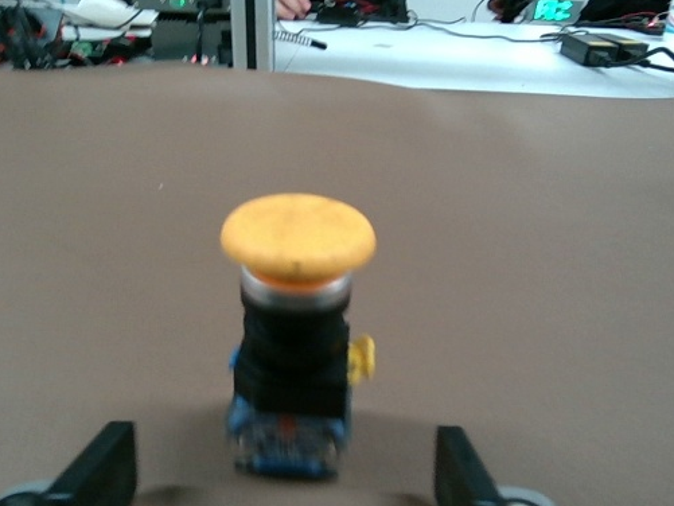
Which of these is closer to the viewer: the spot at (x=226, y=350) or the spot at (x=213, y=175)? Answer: spot at (x=226, y=350)
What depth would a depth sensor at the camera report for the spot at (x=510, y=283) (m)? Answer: 0.249
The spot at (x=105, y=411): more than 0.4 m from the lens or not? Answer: No
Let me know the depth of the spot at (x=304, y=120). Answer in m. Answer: 0.447
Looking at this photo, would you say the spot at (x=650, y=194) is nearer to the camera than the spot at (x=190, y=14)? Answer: Yes
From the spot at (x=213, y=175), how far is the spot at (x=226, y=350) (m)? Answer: 0.174
